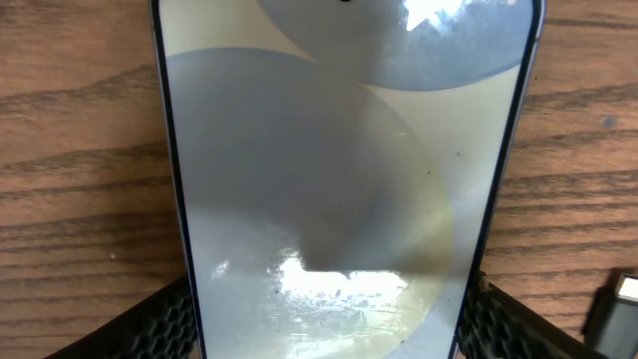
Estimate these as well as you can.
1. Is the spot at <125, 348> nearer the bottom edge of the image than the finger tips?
yes
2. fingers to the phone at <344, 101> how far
0.06 m
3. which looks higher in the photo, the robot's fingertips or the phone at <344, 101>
the phone at <344, 101>
